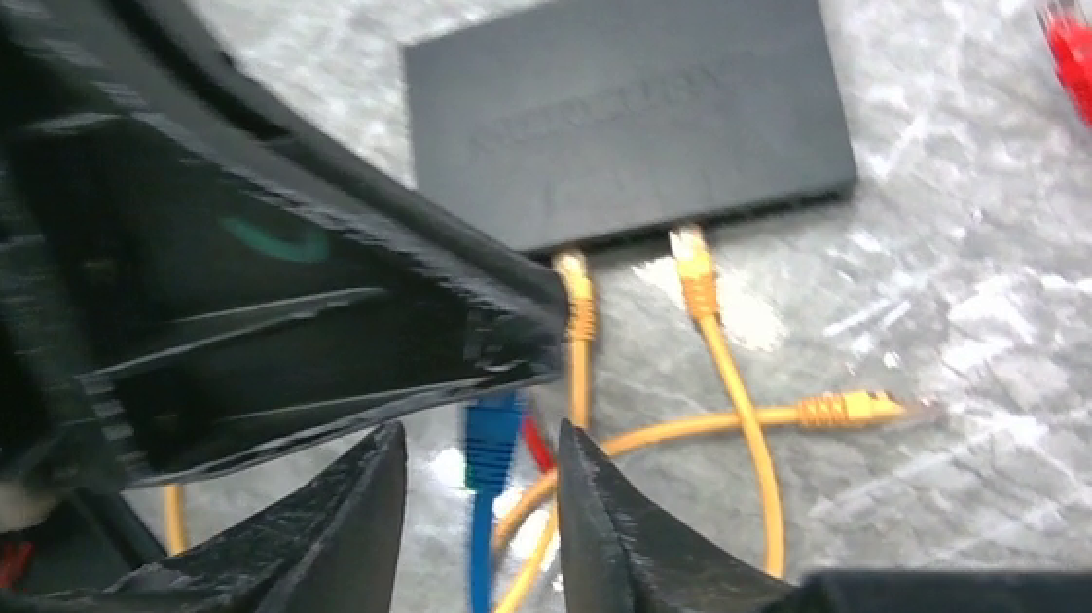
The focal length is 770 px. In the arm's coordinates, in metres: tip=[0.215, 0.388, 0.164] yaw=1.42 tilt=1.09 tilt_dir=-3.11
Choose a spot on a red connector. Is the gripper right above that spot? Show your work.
Red connector: at (1085, 71)
Where the gripper would land: (489, 446)
Gap right in the image ≈ 0.153 m
Gap up in the image ≈ 0.120 m
Image right, in the arm's axes = (cos(yaw), sin(yaw)) = (cos(1.42), sin(1.42)) = (0.150, 0.989)
Image up, in the arm's axes = (-sin(yaw), cos(yaw)) = (-0.989, 0.150)
Move = gap right × image right + gap up × image up = 0.153 × (0.150, 0.989) + 0.120 × (-0.989, 0.150) = (-0.096, 0.169) m
New position = tip + move = (0.215, 0.388) + (-0.096, 0.169) = (0.119, 0.557) m
Distance to move = √((-0.096)² + 0.169²) = 0.194 m
Lined up (within 0.02 m)? 0.194 ≥ 0.02, so no
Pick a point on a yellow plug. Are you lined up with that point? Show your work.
Yellow plug: at (695, 265)
Where the gripper would land: (489, 446)
Gap right in the image ≈ 0.031 m
Gap up in the image ≈ 0.070 m
Image right, in the arm's axes = (cos(yaw), sin(yaw)) = (cos(1.42), sin(1.42)) = (0.150, 0.989)
Image up, in the arm's axes = (-sin(yaw), cos(yaw)) = (-0.989, 0.150)
Move = gap right × image right + gap up × image up = 0.031 × (0.150, 0.989) + 0.070 × (-0.989, 0.150) = (-0.065, 0.041) m
New position = tip + move = (0.215, 0.388) + (-0.065, 0.041) = (0.150, 0.429) m
Distance to move = √((-0.065)² + 0.041²) = 0.077 m
Lined up (within 0.02 m)? 0.077 ≥ 0.02, so no
